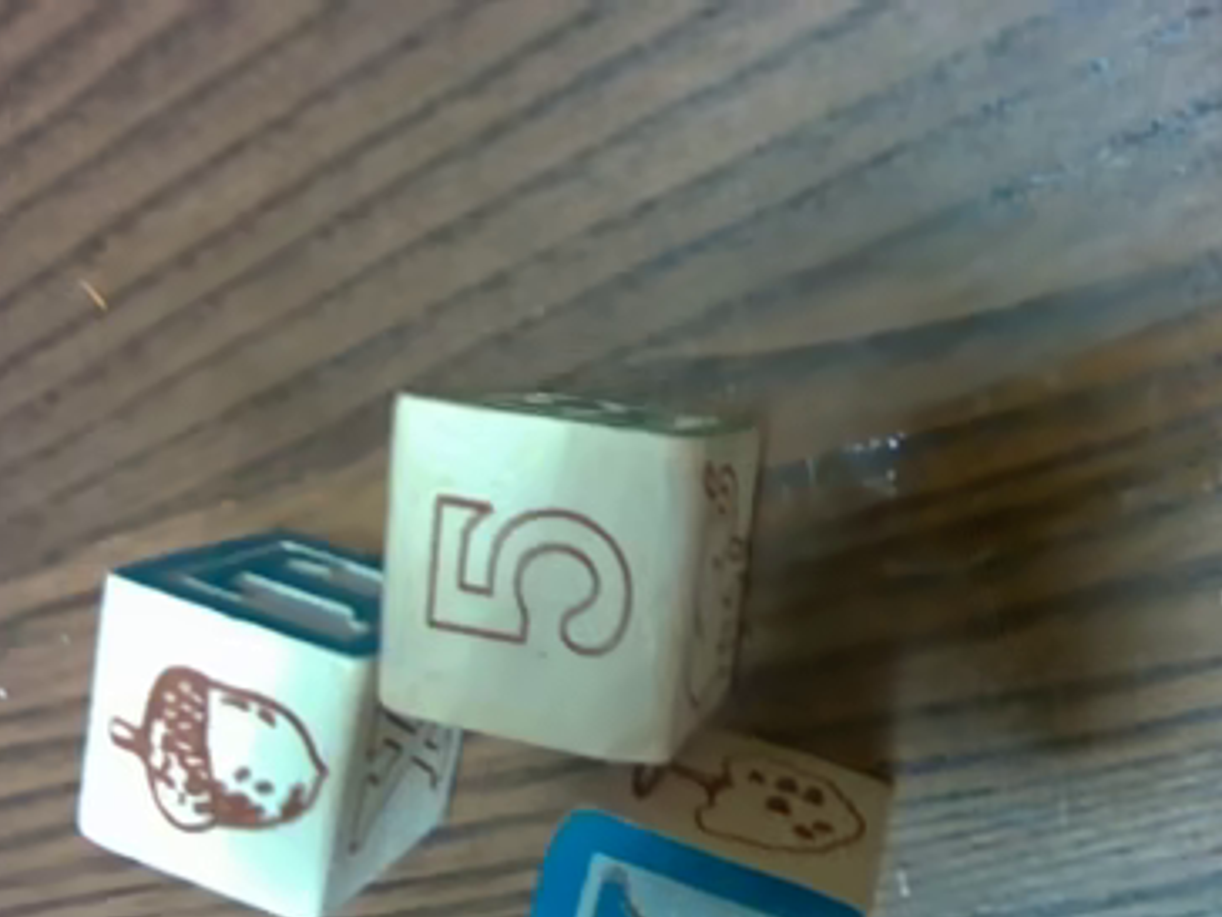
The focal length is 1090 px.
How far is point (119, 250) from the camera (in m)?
0.135
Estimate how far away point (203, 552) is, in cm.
12.2
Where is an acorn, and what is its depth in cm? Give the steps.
Position in the image: (233, 744)
Edge pixels: (155, 684), (283, 822)
Apparent span = sqrt((283 - 155)^2 + (822 - 684)^2) = 188 px
Real span: about 1.9 cm
Depth = focal length * real span / apparent span = 1090 * 1.9 / 188 = 11.0 cm
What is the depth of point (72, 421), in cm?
14.1
